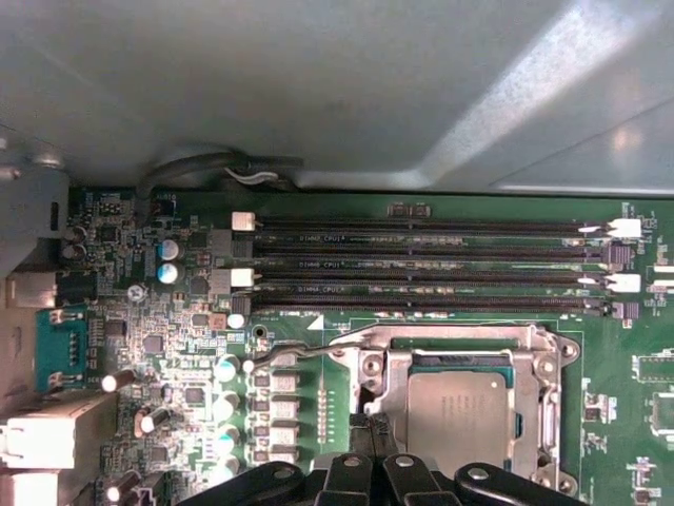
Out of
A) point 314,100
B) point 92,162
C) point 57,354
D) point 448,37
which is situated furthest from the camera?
point 57,354

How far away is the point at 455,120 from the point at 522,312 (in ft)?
0.328

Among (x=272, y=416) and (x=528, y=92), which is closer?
(x=528, y=92)

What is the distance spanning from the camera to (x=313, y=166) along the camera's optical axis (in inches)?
5.90

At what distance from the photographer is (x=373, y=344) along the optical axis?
167 mm

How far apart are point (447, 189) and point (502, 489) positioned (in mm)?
107

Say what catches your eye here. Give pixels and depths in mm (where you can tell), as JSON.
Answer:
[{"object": "cpu cover", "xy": [548, 369], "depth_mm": 165}, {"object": "thin wire lever", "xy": [306, 351]}, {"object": "green motherboard", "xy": [191, 317], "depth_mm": 169}]

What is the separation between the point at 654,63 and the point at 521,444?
5.81 inches

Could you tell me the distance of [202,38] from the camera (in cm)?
6.5

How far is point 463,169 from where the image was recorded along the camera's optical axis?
0.131 m

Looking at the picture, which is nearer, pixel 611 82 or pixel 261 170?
pixel 611 82

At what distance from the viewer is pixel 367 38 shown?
0.064 meters

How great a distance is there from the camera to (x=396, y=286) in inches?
6.61

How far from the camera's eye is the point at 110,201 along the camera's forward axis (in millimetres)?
169

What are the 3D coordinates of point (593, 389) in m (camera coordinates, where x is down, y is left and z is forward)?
(0.055, -0.106, 0.171)

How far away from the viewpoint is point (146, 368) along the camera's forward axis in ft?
0.553

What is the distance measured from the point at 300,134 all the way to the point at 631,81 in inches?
2.95

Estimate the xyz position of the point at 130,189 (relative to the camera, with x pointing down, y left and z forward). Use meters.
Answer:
(-0.028, 0.085, 0.169)
